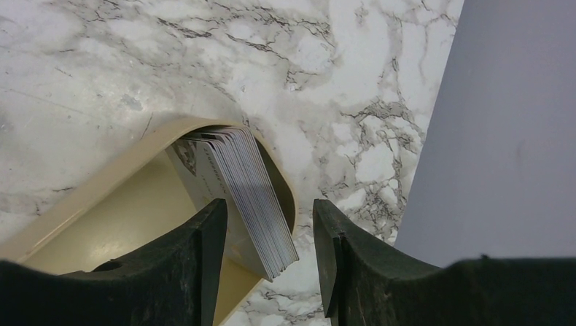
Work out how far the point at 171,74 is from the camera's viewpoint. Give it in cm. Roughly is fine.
About 18 centimetres

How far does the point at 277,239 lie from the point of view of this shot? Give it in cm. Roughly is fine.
About 17 centimetres

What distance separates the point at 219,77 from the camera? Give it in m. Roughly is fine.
About 0.19 metres

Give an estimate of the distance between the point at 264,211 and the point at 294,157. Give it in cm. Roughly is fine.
About 9 centimetres

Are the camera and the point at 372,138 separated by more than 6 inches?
Yes

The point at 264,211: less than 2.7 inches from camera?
No

